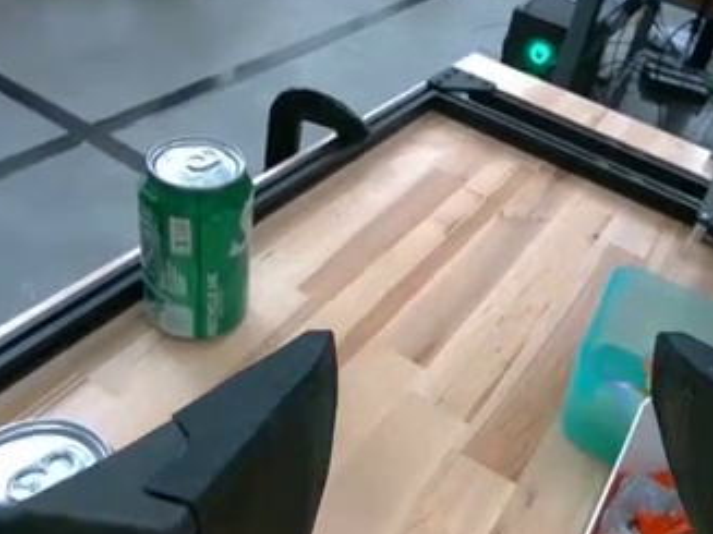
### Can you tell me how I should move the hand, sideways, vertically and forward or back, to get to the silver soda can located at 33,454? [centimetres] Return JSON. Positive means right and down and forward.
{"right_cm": -15.5, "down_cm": 10.0, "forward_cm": 11.3}

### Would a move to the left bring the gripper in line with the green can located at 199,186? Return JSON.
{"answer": true}

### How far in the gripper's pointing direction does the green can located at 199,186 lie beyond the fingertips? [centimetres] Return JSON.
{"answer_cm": 27.9}

